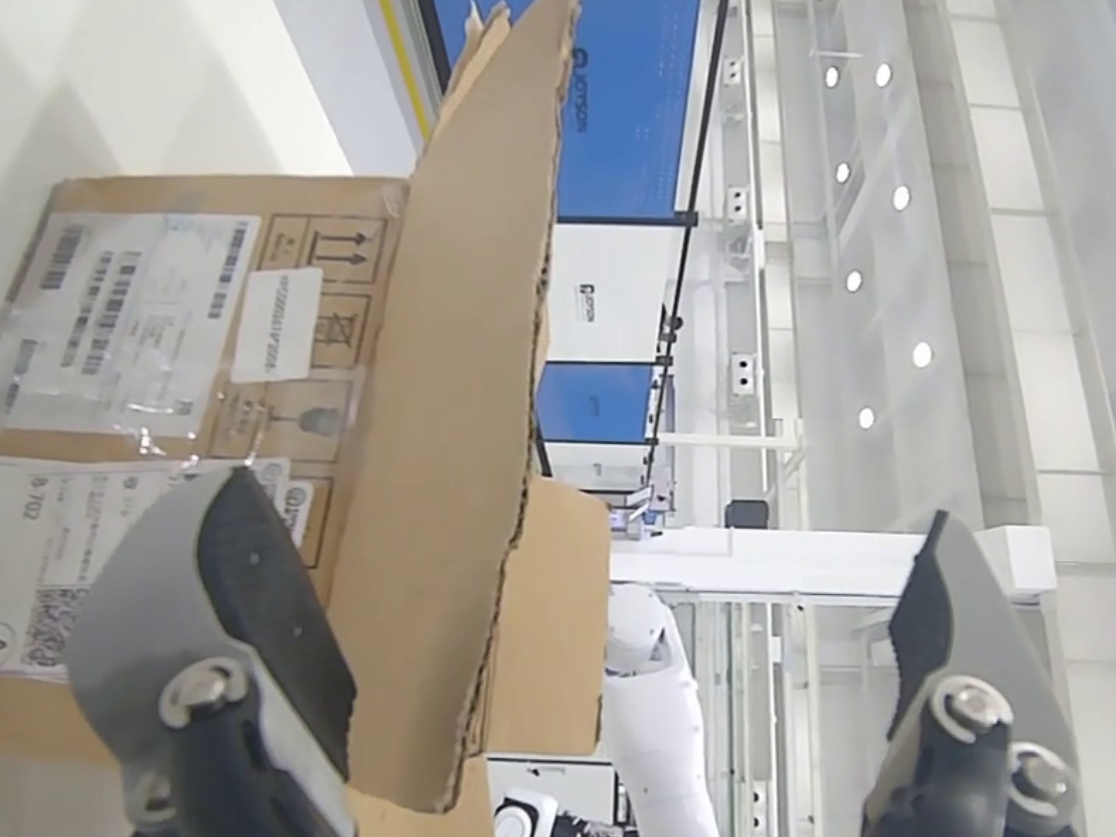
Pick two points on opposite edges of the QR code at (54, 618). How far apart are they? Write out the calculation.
Real size ≈ 2.8 cm
Endpoints: (44, 668), (62, 586)
Apparent size = √((62 − 44)² + (668 − 586)²) = 84 px
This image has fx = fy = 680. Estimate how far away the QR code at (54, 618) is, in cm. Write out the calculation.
Depth = focal length × real size / apparent size = 680 × 2.8 / 84 = 22.7 cm
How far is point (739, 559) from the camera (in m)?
5.50
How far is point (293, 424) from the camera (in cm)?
24.9
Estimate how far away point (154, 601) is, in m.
0.08
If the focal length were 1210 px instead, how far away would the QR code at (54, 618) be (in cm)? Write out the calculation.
Depth = focal length × real size / apparent size = 1210 × 2.8 / 84 = 40.3 cm
